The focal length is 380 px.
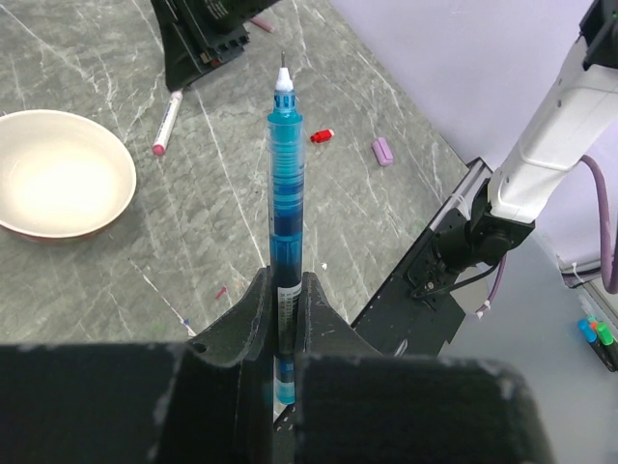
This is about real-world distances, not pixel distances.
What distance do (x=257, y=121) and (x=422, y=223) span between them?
29.7 cm

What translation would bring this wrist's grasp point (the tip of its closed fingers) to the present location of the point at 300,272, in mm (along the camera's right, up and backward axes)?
(4, 6, 30)

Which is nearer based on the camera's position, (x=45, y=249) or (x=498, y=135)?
(x=45, y=249)

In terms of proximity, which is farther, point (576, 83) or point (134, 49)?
point (134, 49)

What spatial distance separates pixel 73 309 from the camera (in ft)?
1.049

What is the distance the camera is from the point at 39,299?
1.017ft

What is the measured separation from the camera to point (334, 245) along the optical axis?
49.0 centimetres

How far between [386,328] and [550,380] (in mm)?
336

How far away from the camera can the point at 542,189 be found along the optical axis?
41.2 cm

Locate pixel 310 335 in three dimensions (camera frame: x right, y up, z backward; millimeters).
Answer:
(1, -23, -85)

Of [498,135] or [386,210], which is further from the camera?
[498,135]

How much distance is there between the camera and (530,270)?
69.5cm

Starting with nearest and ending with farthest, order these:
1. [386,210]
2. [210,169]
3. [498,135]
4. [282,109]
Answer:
[282,109] < [210,169] < [386,210] < [498,135]

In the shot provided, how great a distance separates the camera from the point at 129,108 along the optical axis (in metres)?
0.421

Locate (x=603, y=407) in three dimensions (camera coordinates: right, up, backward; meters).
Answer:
(0.508, -0.297, -0.644)

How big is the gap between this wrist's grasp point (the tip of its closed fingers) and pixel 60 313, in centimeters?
26.4

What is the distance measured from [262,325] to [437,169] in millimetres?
648

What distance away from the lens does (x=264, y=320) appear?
100 millimetres

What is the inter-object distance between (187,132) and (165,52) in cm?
8.8

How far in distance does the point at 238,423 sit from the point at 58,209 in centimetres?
34.1

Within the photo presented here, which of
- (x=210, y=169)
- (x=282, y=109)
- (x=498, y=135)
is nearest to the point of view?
(x=282, y=109)

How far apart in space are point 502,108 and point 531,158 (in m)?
0.363

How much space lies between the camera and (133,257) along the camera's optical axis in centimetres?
36.1

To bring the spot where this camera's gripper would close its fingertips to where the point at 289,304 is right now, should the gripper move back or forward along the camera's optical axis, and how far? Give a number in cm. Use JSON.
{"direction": "back", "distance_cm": 2.9}

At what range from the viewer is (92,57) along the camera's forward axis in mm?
422

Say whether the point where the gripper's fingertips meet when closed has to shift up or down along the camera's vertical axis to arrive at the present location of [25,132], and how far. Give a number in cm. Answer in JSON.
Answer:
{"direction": "up", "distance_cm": 10.2}

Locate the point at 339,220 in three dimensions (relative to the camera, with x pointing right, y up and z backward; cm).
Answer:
(4.3, 1.8, -51.2)
